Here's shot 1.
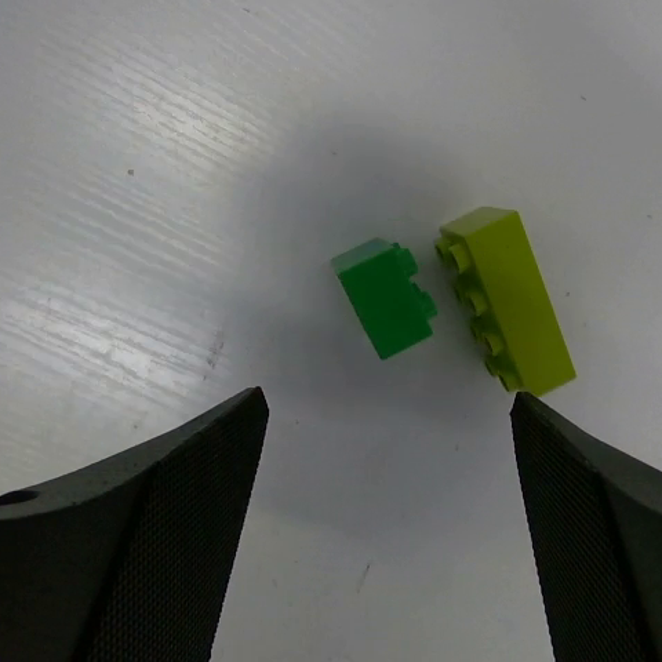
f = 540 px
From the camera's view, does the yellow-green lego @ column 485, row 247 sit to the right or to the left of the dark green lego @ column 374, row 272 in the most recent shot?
right
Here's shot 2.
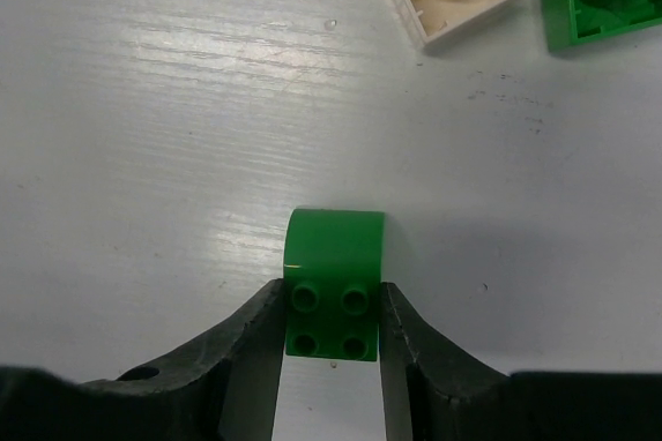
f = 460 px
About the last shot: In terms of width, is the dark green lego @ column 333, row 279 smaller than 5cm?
Yes.
